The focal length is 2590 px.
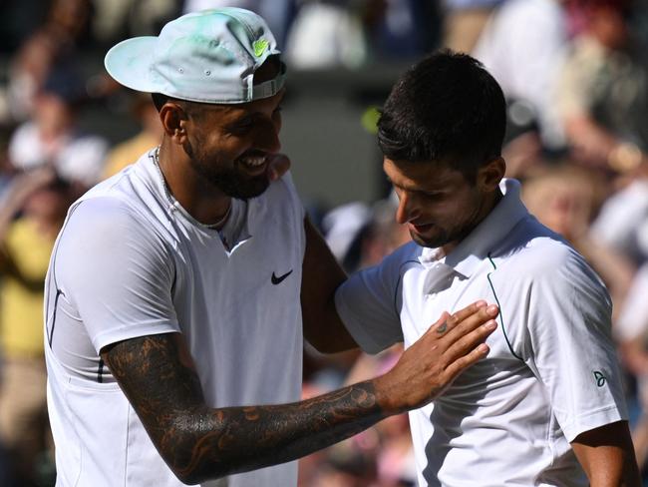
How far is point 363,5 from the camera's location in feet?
56.2

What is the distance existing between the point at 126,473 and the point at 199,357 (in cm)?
32

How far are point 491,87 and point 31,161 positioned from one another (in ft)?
37.3

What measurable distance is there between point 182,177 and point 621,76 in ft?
26.8

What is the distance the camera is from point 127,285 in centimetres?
570

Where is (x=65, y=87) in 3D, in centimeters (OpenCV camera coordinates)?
(-171, -103, 1716)

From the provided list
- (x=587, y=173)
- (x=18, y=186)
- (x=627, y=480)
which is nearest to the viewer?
(x=627, y=480)

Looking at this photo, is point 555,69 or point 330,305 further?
point 555,69

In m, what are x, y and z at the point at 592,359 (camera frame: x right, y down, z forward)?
(0.56, 0.24, 5.35)

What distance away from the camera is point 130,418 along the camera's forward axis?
5.93m

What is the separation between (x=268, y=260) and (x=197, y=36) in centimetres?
73

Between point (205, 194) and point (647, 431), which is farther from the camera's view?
point (647, 431)

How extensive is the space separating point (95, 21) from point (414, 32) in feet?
11.3

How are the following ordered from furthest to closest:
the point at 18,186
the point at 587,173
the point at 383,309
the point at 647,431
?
the point at 18,186
the point at 587,173
the point at 647,431
the point at 383,309

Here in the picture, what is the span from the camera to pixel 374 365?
467 inches

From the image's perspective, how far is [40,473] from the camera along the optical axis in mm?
13000

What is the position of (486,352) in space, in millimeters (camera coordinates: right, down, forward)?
(342, 229, 5434)

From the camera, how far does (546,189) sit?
35.2ft

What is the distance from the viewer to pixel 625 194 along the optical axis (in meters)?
12.5

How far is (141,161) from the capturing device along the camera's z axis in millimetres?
6254

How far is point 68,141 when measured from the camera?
16.9 meters

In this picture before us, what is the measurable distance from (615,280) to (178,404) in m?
6.45
